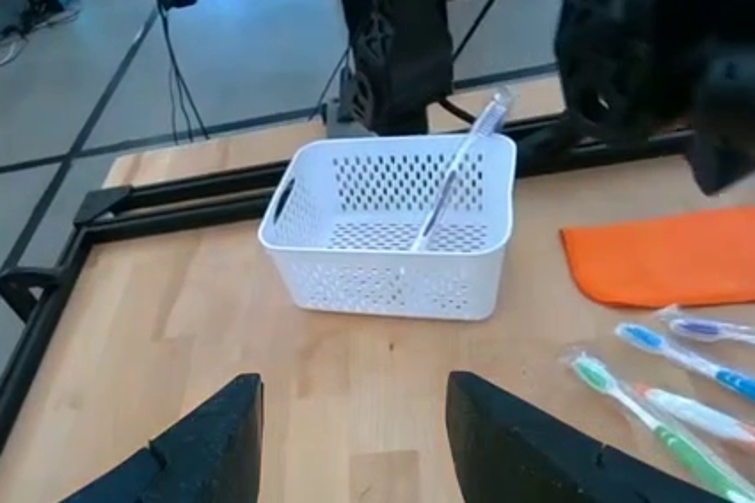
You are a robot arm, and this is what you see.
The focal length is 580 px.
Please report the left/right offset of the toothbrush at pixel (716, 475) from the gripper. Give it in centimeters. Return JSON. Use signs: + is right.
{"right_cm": 23.7}
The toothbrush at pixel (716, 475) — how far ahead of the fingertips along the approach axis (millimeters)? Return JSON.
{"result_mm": 184}
